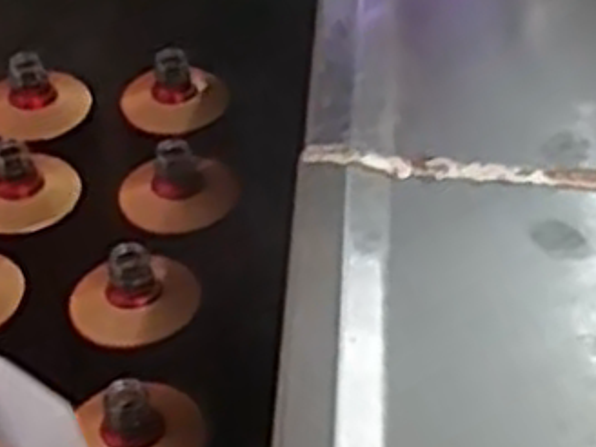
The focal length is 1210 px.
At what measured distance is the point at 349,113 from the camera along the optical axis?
24.64 inches

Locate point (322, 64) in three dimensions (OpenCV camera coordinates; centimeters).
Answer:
(1.4, -8.5, 64.9)

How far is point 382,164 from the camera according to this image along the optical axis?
0.588m

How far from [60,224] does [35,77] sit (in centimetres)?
12.8

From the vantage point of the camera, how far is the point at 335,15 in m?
0.683

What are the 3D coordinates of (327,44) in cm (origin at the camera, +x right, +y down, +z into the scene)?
(1.7, -9.8, 66.3)

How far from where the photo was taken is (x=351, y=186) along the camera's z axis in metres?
0.575

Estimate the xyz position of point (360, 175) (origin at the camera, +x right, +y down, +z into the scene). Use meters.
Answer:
(0.030, -0.023, 0.580)

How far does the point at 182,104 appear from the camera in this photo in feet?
3.004

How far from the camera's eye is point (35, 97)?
2.987 feet

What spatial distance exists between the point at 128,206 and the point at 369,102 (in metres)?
0.289

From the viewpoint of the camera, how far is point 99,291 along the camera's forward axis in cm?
79.8

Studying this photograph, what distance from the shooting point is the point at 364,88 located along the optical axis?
64.2cm

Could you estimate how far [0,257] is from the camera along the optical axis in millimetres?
825
